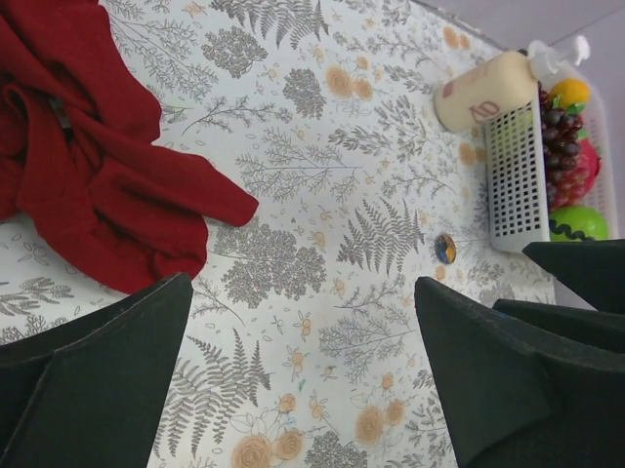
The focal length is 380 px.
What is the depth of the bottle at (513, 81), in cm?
50.0
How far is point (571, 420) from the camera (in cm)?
6.3
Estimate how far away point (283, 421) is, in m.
0.373
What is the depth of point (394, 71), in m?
0.539
